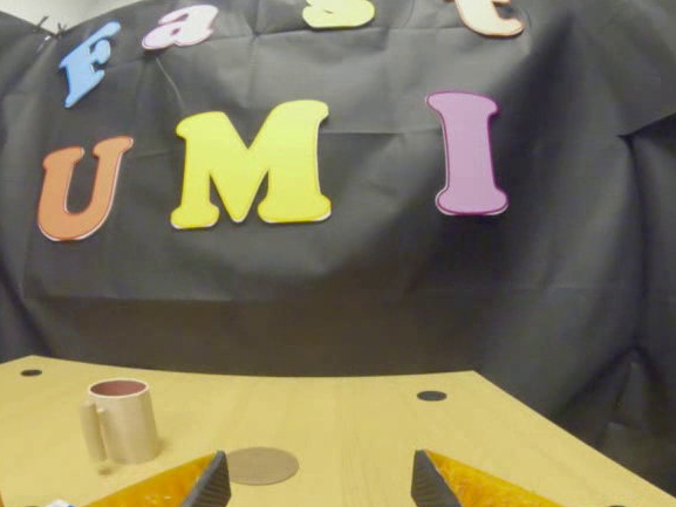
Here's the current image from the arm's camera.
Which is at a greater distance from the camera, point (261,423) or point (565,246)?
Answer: point (565,246)
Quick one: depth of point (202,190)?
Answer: roughly 798 mm
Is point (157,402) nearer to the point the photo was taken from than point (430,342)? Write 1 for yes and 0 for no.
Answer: 1
